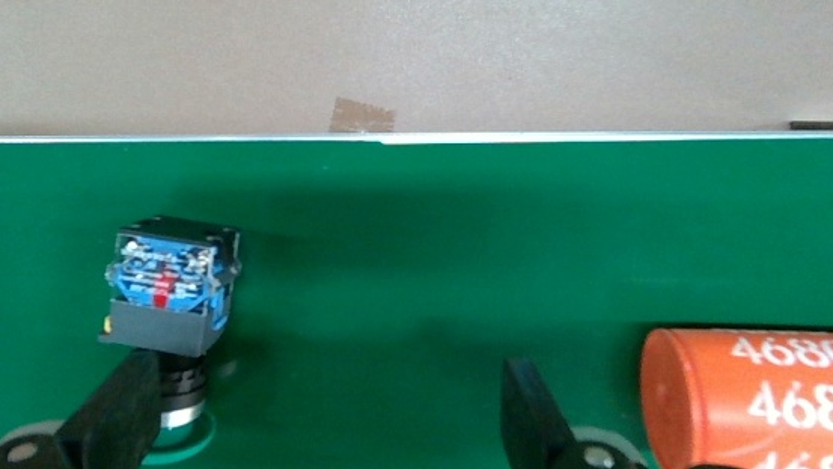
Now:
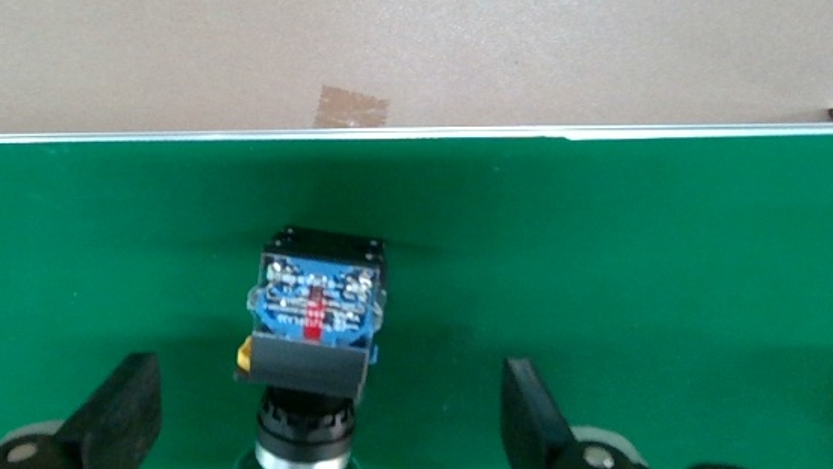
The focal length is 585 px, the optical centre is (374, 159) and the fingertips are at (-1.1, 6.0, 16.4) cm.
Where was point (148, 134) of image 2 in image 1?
[167, 137]
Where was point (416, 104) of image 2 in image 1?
[420, 115]
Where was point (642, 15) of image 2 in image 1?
[622, 37]
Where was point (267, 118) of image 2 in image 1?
[286, 126]
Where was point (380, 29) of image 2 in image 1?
[388, 47]
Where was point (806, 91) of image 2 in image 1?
[770, 105]
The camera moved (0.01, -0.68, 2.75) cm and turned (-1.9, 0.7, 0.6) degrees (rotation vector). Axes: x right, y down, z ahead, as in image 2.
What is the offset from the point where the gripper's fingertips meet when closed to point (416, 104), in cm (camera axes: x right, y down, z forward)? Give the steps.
Match in image 1: (420, 115)
Lens distortion: small
Without the rotation = (420, 115) rotated by (1.9, -0.7, -0.6) degrees = (412, 95)
Shift in y = 95 - 104 = -9 px, too small to triangulate
Estimated depth ≈ 24.4 cm
Right of the camera = (x - centre x) * depth / focal length = (416 - 374) * 24.4 / 585 = 1.8 cm
Down from the camera = (y - centre y) * depth / focal length = (104 - 159) * 24.4 / 585 = -2.3 cm
Offset = (right, down, depth) - fingertips = (1.8, -2.3, 24.4) - (-1.1, 6.0, 16.4) = (2.9, -8.3, 8.0) cm
Between the fingers? no
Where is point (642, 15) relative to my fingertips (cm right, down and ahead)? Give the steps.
Match in image 1: (622, 37)
Lens distortion: small
Without the rotation = (622, 37) rotated by (1.9, -0.7, -0.6) degrees = (614, 15)
Shift in x = 614 - 642 = -28 px
Pixels from centre = 614 - 374 = 240 px
Depth = (focal length * move right - pixels from centre * move ahead) / shift = (585 * 0.01 - 240 * 2.75) / (-28) = (5.85 - 660) / (-28) = -654.15 / (-28) = 23.4 cm
Right of the camera = (x - centre x) * depth / focal length = (642 - 374) * 23.4 / 585 = 10.7 cm
Down from the camera = (y - centre y) * depth / focal length = (15 - 159) * 23.4 / 585 = -5.8 cm
Offset = (right, down, depth) - fingertips = (10.7, -5.8, 23.4) - (-1.1, 6.0, 16.4) = (11.8, -11.8, 7.0) cm
Between the fingers? no
